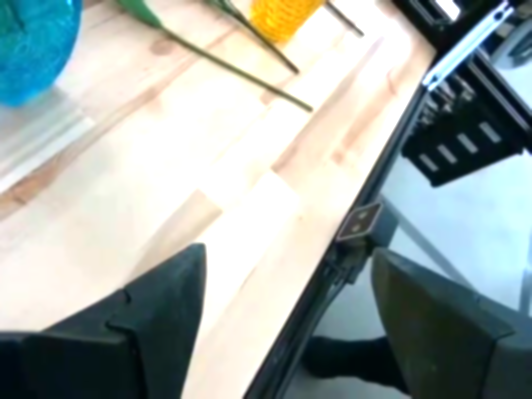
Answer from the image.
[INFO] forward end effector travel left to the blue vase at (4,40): 5 inches
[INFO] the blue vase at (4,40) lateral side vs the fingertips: left
